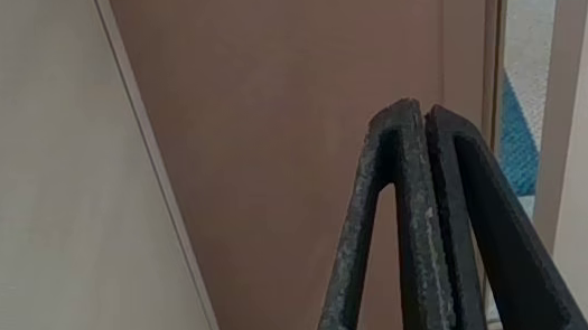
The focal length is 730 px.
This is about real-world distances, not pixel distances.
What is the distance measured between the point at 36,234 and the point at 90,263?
6.7 centimetres

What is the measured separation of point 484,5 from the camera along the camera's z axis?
59.9 cm

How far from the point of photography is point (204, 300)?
0.712m

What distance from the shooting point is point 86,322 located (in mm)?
420

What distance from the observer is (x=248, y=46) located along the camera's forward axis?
633 mm

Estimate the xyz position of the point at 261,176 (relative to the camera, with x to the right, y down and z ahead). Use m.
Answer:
(-0.032, 0.011, 0.737)

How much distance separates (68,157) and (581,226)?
0.375m

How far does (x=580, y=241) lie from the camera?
22.12 inches

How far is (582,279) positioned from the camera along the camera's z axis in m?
0.593

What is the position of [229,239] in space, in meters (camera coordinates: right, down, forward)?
(-0.069, 0.080, 0.797)

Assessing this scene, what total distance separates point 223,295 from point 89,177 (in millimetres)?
440

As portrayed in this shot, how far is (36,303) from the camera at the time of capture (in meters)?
0.363

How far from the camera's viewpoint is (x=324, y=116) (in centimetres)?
69.1

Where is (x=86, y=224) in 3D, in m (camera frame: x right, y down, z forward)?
(-0.118, 0.034, 0.433)

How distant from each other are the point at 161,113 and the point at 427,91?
245mm

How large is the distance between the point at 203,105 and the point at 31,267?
33.1 centimetres

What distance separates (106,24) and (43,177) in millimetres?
159

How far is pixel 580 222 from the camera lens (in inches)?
21.57
